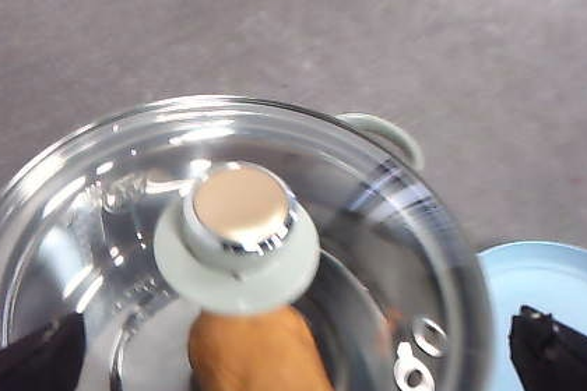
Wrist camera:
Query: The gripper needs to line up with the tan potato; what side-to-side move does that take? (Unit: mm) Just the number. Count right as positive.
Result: -16
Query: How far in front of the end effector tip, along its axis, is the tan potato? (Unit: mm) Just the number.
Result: 138
